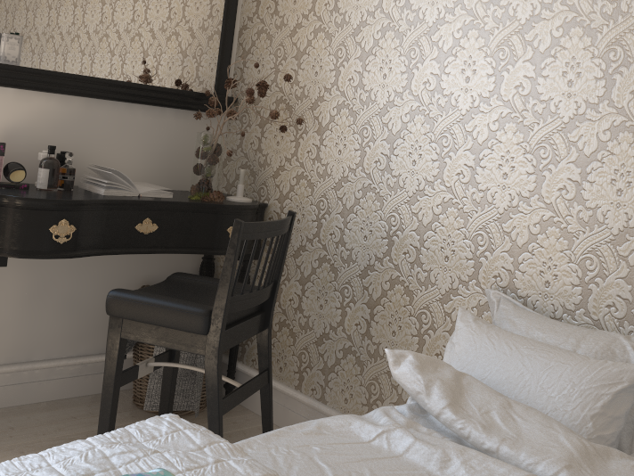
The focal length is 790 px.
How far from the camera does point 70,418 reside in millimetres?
2998

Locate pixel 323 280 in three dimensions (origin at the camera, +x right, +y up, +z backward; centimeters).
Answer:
(3, -15, -297)

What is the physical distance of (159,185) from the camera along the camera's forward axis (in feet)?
10.8

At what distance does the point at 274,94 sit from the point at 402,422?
5.63 ft

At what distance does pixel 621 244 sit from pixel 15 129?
2.09 metres

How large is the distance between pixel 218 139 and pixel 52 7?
787mm

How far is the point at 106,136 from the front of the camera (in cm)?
308

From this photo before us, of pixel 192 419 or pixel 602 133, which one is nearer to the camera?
pixel 602 133

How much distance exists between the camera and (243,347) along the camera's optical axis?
3.34 meters

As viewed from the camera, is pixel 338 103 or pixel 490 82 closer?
pixel 490 82

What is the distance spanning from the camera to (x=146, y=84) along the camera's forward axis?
3.14 m

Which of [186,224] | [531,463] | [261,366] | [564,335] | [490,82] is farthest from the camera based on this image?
[186,224]

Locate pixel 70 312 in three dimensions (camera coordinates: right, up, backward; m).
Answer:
(-0.95, -0.28, -3.14)

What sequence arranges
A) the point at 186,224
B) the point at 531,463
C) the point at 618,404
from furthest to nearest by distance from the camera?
1. the point at 186,224
2. the point at 618,404
3. the point at 531,463

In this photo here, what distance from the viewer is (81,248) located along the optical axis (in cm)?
266

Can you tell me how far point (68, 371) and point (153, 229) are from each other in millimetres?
721

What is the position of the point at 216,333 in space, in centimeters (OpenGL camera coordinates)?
(-29, -27, -235)

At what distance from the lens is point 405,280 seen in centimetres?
267

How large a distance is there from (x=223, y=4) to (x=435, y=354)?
1740mm

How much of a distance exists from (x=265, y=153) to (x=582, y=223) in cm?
146

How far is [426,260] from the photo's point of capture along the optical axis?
8.52 ft

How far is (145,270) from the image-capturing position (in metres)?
3.32
